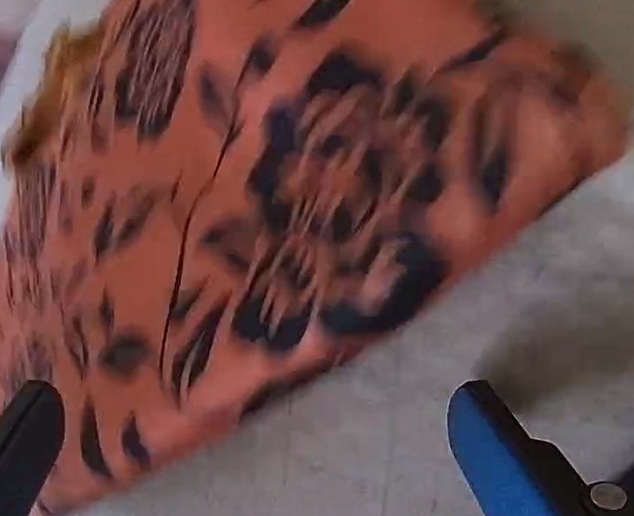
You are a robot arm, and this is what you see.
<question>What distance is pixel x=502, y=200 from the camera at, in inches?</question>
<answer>The depth is 3.8 in.</answer>
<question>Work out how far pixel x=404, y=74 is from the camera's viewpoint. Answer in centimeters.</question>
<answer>Somewhere near 11.3 cm.</answer>
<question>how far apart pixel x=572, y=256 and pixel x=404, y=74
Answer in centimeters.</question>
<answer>Around 5.4 cm, point to point.</answer>
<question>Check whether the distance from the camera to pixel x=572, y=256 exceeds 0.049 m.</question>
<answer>Yes</answer>
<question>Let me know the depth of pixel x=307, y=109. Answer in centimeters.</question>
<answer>Maybe 13.4 cm.</answer>
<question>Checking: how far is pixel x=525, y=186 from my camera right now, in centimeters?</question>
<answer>I'd say 9.3 cm.</answer>
